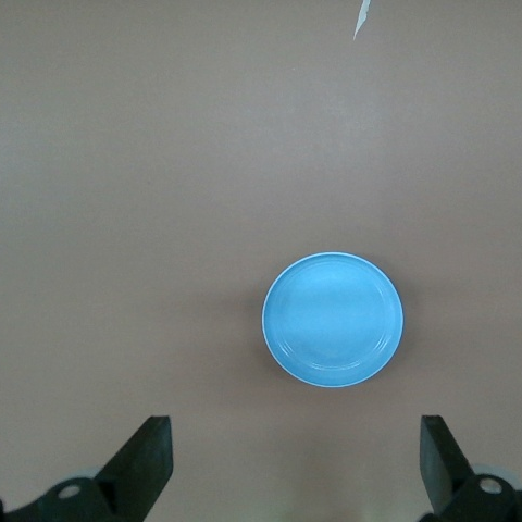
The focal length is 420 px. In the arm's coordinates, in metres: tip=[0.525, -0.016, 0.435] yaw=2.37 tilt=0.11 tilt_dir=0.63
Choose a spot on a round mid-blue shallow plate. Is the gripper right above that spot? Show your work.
Round mid-blue shallow plate: pixel (332, 309)
Where the gripper would land: (322, 247)
Gap right in the image ≈ 0.011 m
Gap up in the image ≈ -0.089 m
Image right, in the arm's axes = (cos(yaw), sin(yaw)) = (cos(2.37), sin(2.37)) = (-0.717, 0.697)
Image up, in the arm's axes = (-sin(yaw), cos(yaw)) = (-0.697, -0.717)
Move = gap right × image right + gap up × image up = 0.011 × (-0.717, 0.697) + (-0.089) × (-0.697, -0.717) = (0.054, 0.071) m
Target = tip + move = (0.525, -0.016) + (0.054, 0.071) = (0.579, 0.055) m
Distance to move = √(0.054² + 0.071²) = 0.089 m
Lined up (within 0.02 m)? 0.089 ≥ 0.02, so no
